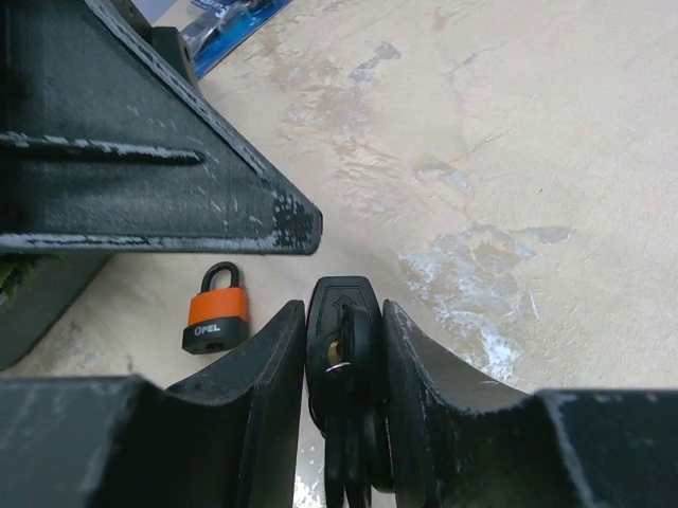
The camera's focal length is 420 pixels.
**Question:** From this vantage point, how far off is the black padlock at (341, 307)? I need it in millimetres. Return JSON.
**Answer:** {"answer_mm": 145}

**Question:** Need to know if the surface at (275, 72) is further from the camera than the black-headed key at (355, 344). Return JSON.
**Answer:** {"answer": true}

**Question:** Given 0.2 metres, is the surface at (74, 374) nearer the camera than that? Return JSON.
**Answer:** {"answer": false}

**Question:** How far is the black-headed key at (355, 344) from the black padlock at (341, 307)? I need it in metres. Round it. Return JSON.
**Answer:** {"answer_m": 0.02}

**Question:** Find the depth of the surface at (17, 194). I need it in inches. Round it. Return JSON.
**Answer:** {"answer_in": 4}

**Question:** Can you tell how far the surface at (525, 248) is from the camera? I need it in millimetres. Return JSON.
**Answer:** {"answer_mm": 282}

